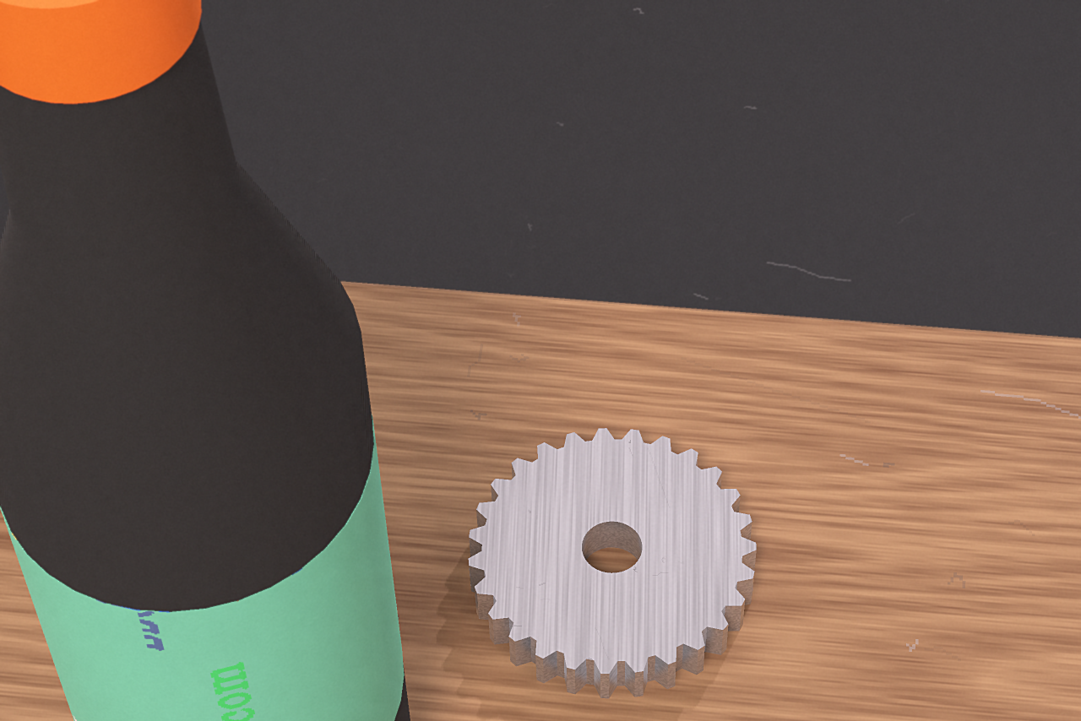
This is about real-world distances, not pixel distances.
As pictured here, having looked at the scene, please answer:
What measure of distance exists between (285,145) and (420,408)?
873 mm

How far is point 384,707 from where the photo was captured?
0.459 meters

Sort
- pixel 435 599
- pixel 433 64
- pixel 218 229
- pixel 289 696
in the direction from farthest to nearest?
pixel 433 64
pixel 435 599
pixel 289 696
pixel 218 229

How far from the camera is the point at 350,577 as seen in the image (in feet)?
1.365

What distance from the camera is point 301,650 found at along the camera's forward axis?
41.7 cm

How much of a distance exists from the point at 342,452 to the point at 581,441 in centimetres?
15.3

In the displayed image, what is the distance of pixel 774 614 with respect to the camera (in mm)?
526

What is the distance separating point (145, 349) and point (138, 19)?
5.8 centimetres

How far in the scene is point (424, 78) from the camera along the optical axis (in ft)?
4.726

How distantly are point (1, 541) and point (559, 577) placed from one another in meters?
0.117

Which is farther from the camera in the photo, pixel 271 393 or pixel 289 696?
pixel 289 696

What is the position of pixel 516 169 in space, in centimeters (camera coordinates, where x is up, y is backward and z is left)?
(10.3, -140.1, 1.3)

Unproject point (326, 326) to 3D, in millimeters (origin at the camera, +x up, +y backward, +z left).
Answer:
(5, -383, 31)

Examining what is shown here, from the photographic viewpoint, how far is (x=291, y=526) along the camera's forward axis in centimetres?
39.0

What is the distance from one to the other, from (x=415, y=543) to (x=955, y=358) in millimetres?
124

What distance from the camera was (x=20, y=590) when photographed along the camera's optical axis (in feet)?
1.748

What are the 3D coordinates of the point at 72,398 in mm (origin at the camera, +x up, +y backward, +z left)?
(-5, -366, 66)

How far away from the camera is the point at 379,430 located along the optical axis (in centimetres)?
55.4

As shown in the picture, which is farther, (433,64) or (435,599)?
(433,64)

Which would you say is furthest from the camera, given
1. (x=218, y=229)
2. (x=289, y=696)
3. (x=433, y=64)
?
(x=433, y=64)

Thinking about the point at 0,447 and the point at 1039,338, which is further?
the point at 1039,338

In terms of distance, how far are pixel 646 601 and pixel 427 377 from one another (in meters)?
0.078

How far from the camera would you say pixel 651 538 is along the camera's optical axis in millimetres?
525
